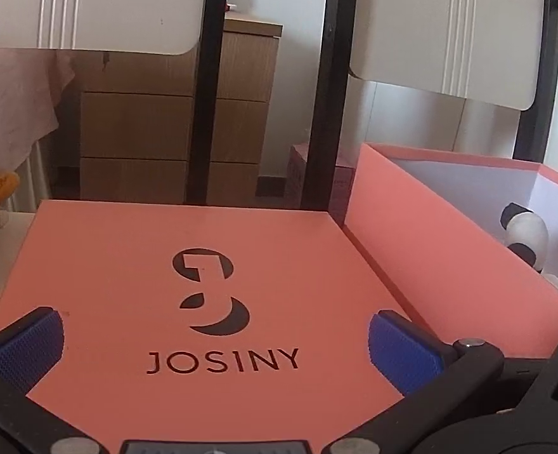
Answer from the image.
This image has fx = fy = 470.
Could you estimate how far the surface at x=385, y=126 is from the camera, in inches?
Somewhere near 41.7in.

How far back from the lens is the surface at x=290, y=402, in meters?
The camera is 0.258m from the surface at x=290, y=402.

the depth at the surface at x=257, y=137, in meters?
Maybe 1.014m.

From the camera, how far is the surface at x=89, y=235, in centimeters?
38.0cm.

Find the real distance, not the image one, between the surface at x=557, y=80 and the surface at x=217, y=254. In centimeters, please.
Around 51.8cm.

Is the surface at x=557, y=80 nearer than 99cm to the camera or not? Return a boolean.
True

